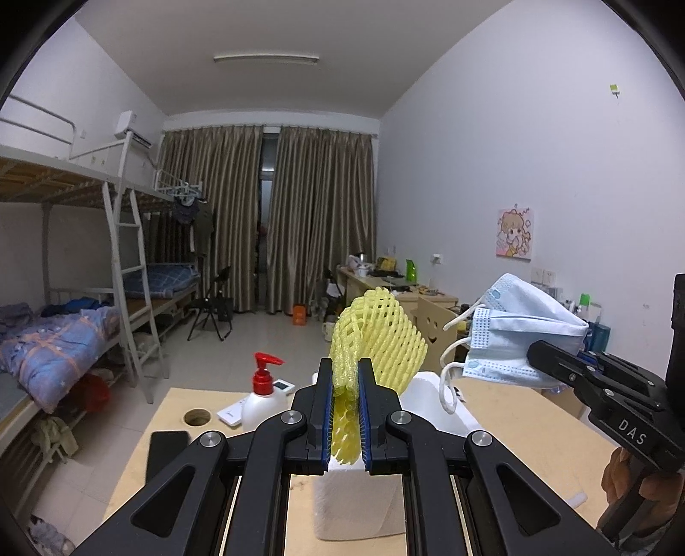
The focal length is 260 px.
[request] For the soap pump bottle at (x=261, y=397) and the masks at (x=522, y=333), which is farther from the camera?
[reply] Comparing how far the soap pump bottle at (x=261, y=397) and the masks at (x=522, y=333) are from the camera, the farther is the soap pump bottle.
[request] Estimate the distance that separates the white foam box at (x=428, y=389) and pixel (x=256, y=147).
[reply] distance from the white foam box at (x=428, y=389) to pixel (x=256, y=147) is roughly 383 centimeters
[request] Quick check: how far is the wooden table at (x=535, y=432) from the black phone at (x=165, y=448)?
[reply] Between the wooden table at (x=535, y=432) and the black phone at (x=165, y=448), the distance is 70 centimeters.
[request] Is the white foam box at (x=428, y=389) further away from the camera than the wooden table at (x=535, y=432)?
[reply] no
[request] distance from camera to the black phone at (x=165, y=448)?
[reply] The range from the camera to the black phone at (x=165, y=448) is 30 centimeters.
